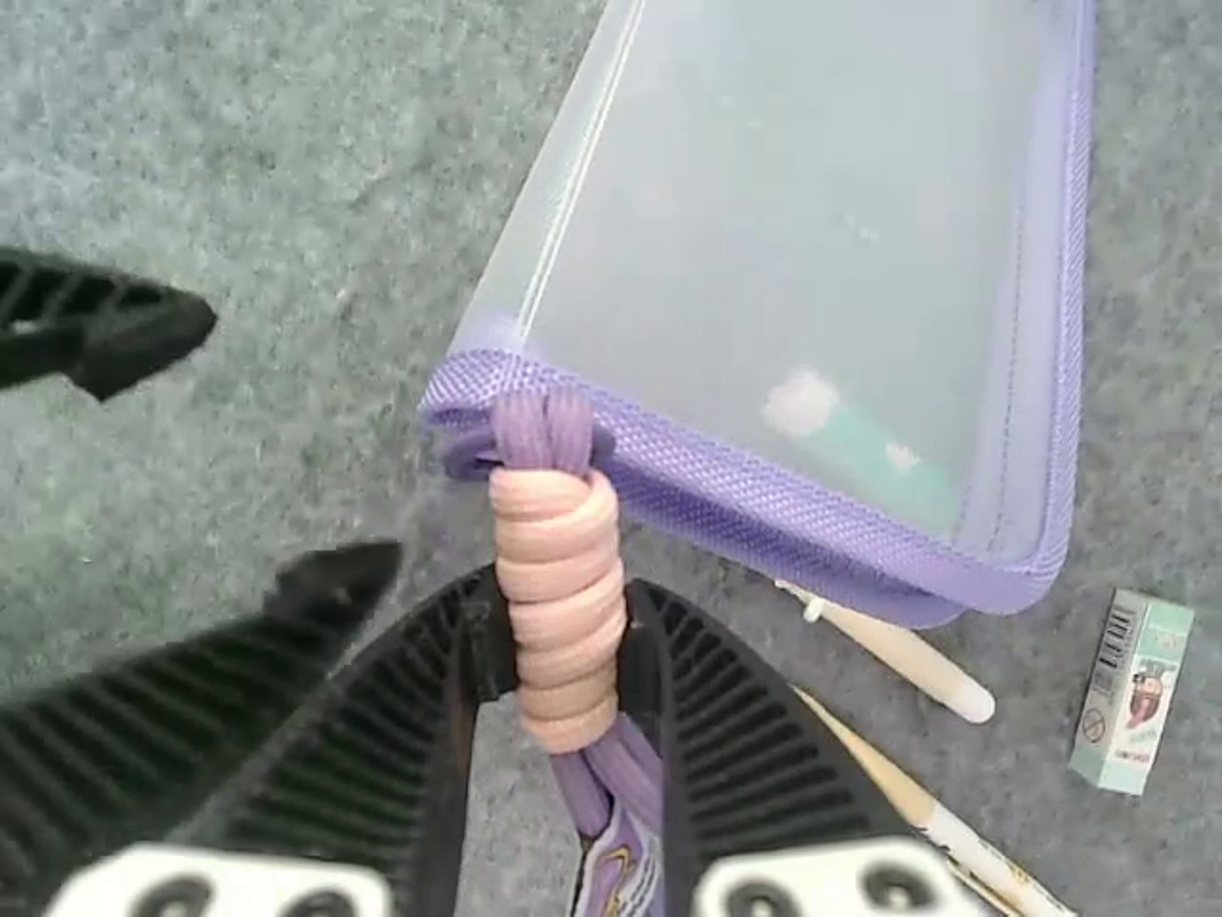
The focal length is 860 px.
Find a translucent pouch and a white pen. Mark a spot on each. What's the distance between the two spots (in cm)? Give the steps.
Translucent pouch: pixel (821, 251), depth ≈ 26.2 cm
White pen: pixel (898, 660), depth ≈ 27.1 cm
Offset across the image ≈ 12.8 cm
Depth offset = 27.1 - 26.2 = 0.9 cm
Total distance = √(offset across the image² + depth offset²) = √(12.8² + 0.9²) = 12.8 cm
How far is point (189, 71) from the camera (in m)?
0.25
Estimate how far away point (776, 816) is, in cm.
8.6
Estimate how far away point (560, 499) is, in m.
0.12
